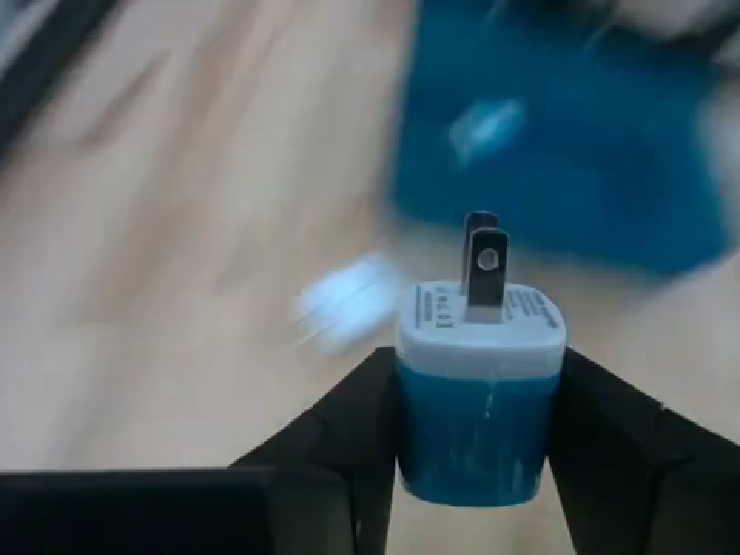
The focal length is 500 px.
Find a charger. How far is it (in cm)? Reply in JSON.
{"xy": [480, 324], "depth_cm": 9.4}
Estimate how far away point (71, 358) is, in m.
0.262
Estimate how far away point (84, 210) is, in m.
0.303
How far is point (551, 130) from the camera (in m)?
0.435
